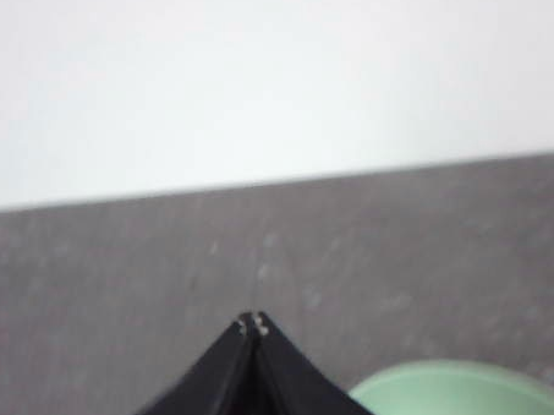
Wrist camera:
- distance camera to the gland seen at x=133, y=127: No gland in view.
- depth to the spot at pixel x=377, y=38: 796 mm.
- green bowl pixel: x=464, y=403
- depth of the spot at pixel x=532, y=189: 785 mm.
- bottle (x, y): Not in view.
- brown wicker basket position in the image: Not in frame.
